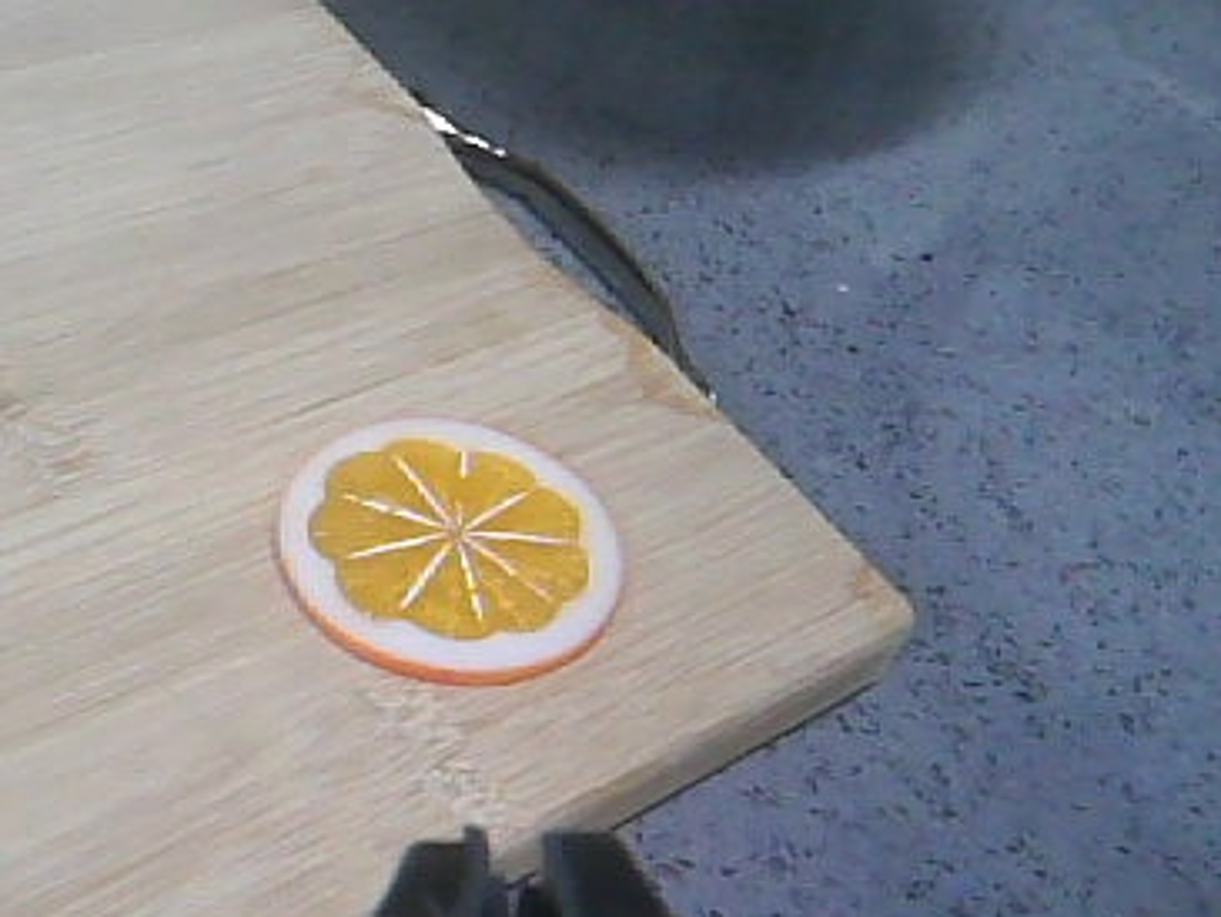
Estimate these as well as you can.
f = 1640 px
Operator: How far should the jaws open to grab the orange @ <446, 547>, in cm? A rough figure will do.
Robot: Somewhere near 6 cm.
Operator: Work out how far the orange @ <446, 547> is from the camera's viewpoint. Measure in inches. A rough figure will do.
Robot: Roughly 11 in.
